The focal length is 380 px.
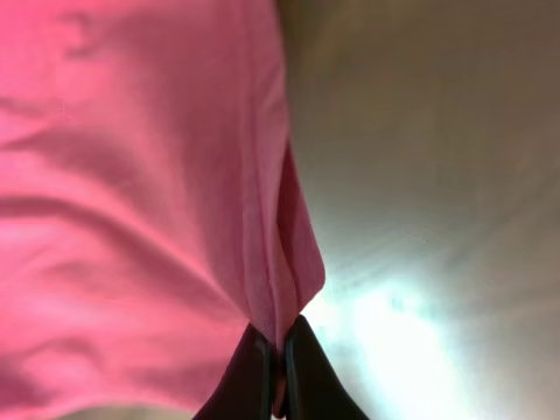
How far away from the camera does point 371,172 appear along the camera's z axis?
264 millimetres

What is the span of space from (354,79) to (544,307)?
0.22m

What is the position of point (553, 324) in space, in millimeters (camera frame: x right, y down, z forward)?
(203, 85, 281)

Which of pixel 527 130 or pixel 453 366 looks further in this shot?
pixel 453 366

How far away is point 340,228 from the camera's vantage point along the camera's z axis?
28.1 centimetres

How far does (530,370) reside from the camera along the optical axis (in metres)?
0.30

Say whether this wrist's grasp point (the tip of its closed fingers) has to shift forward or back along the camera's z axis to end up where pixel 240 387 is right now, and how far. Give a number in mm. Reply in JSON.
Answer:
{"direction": "back", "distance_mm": 31}

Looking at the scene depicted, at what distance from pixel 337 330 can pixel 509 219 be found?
15.2 cm

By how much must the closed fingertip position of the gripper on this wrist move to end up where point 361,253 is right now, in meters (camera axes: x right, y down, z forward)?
(0.062, -0.002, 0.190)

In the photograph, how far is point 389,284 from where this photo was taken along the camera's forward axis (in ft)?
0.95

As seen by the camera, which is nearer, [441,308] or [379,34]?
[379,34]

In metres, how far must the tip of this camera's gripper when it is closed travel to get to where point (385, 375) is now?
0.26

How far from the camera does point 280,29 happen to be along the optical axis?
9.42 inches

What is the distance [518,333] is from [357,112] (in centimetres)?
20.8

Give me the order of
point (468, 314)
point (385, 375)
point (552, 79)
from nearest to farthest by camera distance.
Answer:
1. point (552, 79)
2. point (468, 314)
3. point (385, 375)

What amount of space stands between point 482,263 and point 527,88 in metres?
0.12

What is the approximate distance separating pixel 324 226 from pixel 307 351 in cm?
20.9

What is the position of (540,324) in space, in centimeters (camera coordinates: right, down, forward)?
(19.5, 8.6, 28.2)

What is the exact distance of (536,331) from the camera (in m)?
0.28

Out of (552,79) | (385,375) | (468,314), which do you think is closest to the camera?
(552,79)

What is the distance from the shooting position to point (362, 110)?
9.87 inches

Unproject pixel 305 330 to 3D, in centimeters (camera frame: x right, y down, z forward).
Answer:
(0.6, 2.7, 8.5)

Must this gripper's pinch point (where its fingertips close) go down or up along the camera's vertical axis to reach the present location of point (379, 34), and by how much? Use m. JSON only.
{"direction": "up", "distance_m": 0.143}

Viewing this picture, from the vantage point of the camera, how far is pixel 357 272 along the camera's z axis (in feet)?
0.95

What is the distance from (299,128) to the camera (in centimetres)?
26.0

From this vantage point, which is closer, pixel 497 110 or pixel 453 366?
pixel 497 110

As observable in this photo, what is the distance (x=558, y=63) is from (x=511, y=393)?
251 mm
